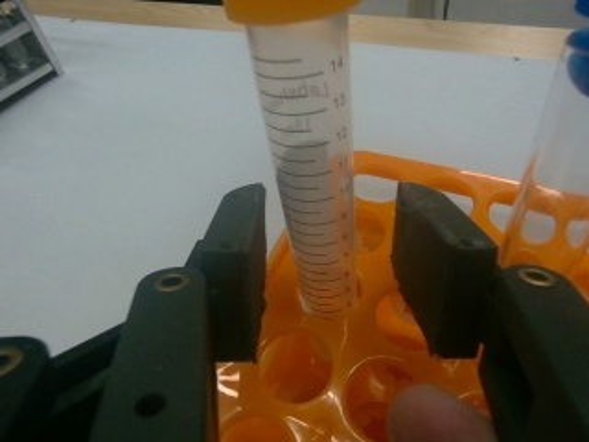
From the camera's viewpoint, is pixel <339, 245> closer in than pixel <282, 255>? Yes or no?
Yes.
How far off is pixel <339, 245> from pixel <221, 221>? A rough figure will do.
Approximately 1 in.
Let me check the distance from pixel <168, 61> to pixel <201, 280>. A rough figure will do.
Approximately 11 in.
What's the distance from my viewpoint to pixel <168, 133>? A rough figure will do.
Approximately 10 in.
Is pixel <221, 221> less than 2 in out from the lens? Yes or no?
No.
How far off is pixel <168, 133> from pixel <57, 87>? A rough figure will do.
Approximately 5 in.
